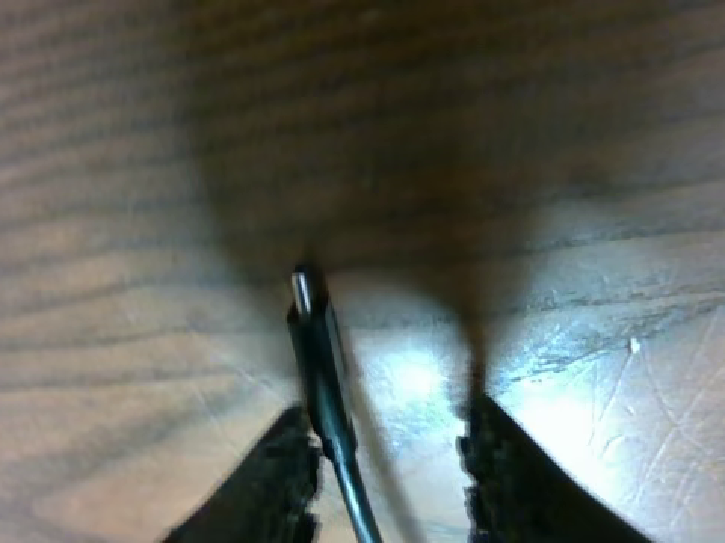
From where the picture was taken, the point at (x=336, y=116) is about 70 mm away.
From where the picture was taken, the point at (x=286, y=122) is about 71 mm away.
From where the picture was taken, the point at (x=198, y=165) is about 76 mm away.
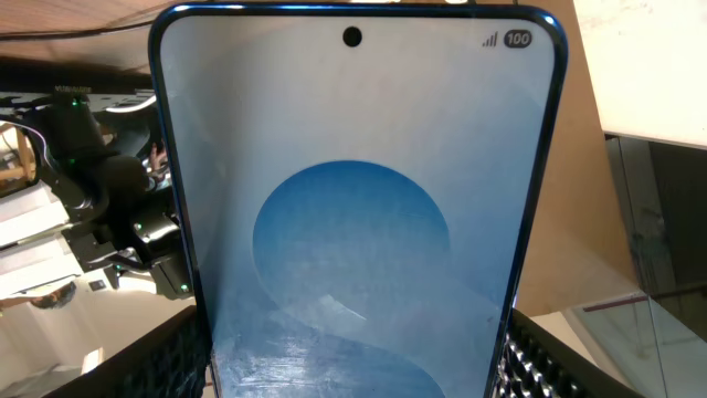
From where the picture was taken, the point at (x=534, y=121) is about 69 mm away.
From where the picture was taken, the point at (x=554, y=85) is about 67 mm away.
From where the picture was taken, the point at (x=217, y=19) is about 65 mm away.
